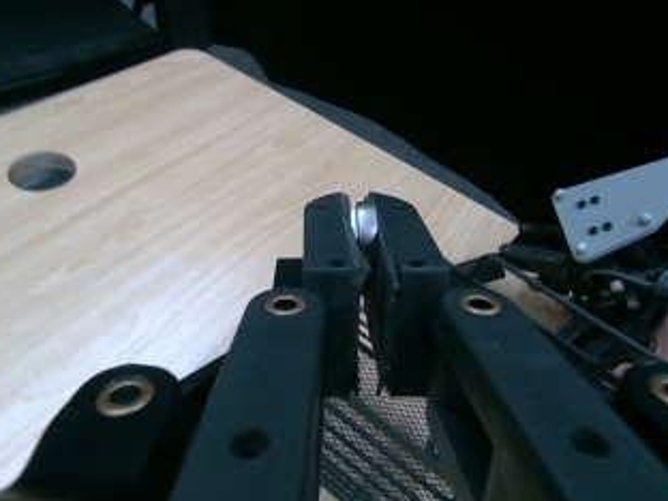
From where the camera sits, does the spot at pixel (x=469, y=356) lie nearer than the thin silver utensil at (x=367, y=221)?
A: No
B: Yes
B
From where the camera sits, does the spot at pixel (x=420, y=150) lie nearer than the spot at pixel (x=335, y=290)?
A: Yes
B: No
B
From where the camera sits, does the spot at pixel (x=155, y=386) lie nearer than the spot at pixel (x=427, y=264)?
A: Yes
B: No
A
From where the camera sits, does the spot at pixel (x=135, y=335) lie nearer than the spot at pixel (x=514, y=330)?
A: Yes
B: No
B
